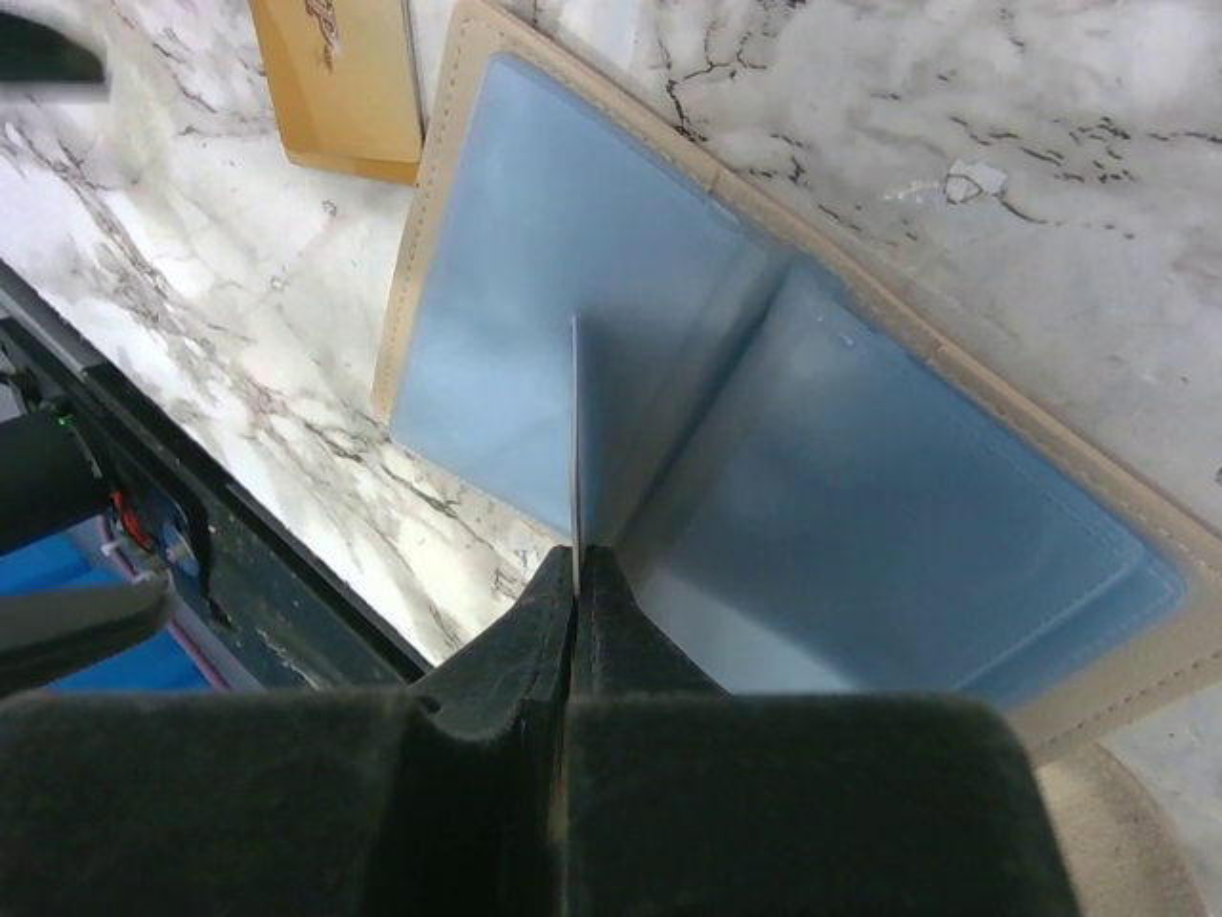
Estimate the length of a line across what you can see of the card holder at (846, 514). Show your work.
Physical size ≈ 16.9 cm
Edge pixels: (420, 184), (1134, 715)
Size in the image = √((1134 - 420)² + (715 - 184)²) = 890 px
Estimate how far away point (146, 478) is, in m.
0.366
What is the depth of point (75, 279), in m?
0.331
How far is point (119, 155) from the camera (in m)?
0.252
